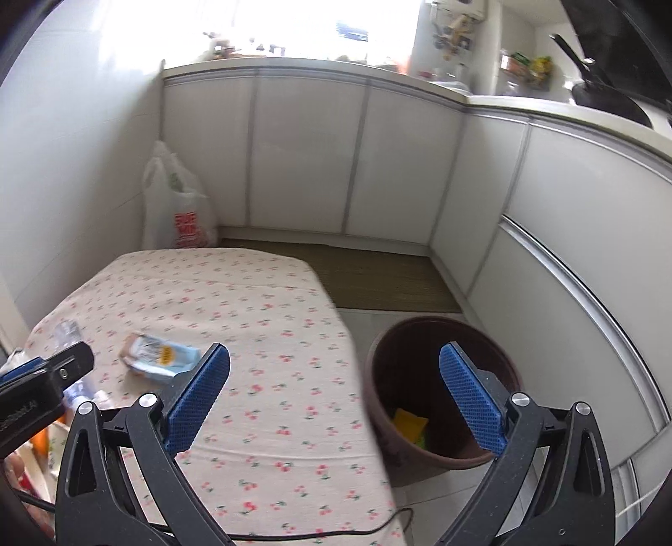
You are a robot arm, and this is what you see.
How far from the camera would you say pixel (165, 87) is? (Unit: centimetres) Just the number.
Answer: 65.1
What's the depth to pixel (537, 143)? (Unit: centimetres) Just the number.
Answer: 46.3
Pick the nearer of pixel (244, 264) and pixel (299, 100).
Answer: pixel (244, 264)
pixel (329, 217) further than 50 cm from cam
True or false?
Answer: true
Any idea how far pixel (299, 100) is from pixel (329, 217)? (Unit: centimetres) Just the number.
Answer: 49.0
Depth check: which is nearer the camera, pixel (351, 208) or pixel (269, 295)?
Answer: pixel (269, 295)
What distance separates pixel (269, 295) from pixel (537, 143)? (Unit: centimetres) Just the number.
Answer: 75.8
